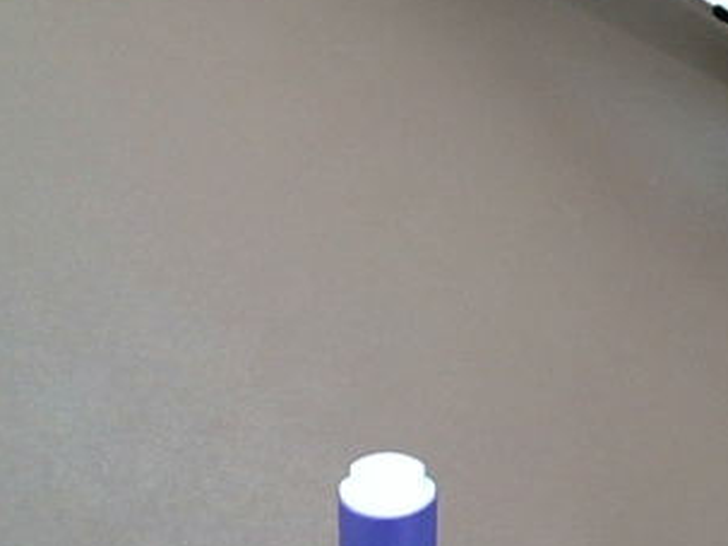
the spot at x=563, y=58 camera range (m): 0.457
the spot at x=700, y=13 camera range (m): 0.486
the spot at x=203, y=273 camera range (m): 0.377
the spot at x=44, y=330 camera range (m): 0.357
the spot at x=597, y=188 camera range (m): 0.424
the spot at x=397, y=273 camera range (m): 0.389
